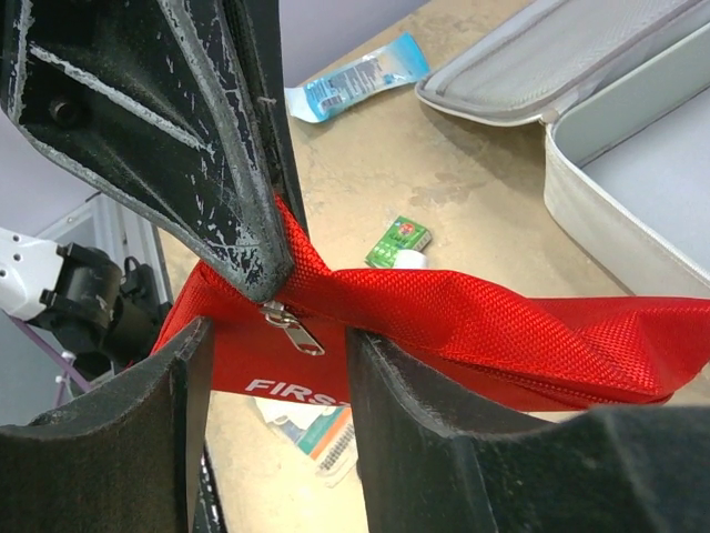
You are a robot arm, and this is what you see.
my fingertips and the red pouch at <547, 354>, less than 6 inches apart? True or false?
true
